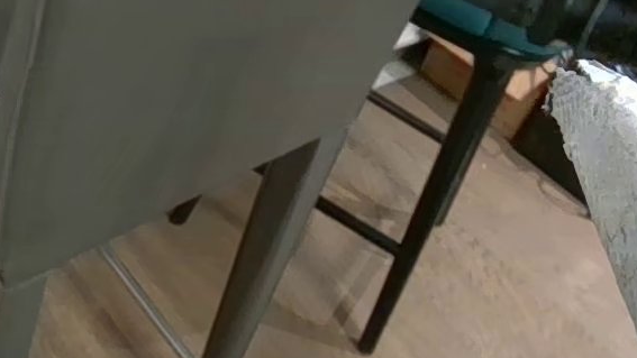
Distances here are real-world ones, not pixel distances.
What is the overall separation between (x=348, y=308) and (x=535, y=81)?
2.648ft

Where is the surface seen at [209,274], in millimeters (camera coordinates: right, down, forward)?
(-184, 155, 1200)

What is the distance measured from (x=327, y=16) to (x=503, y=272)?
3.582 ft

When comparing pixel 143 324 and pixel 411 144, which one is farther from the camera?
pixel 411 144

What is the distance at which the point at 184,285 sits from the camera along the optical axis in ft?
3.82

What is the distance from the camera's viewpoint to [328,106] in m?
0.61

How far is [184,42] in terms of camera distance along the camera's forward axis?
14.88 inches

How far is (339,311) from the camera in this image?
4.125 feet

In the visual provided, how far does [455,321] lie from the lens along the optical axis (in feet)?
4.41

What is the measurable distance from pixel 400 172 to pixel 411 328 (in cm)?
43.2

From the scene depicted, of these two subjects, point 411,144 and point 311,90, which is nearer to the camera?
point 311,90

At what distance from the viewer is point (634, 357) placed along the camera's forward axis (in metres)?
1.43

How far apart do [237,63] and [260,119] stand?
0.09 metres

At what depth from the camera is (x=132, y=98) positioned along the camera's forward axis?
375 mm

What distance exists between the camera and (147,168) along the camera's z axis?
0.44m

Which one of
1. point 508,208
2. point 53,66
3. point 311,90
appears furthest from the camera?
point 508,208

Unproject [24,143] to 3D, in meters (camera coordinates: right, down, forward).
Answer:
(-0.144, -0.017, 0.337)

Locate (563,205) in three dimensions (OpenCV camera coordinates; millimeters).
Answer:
(534, 54, 1721)

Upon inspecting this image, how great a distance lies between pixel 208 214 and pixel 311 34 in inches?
33.38

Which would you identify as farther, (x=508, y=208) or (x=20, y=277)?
(x=508, y=208)

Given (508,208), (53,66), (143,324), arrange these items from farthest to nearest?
(508,208)
(143,324)
(53,66)

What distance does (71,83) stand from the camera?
1.077 ft

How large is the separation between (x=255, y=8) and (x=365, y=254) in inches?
39.60
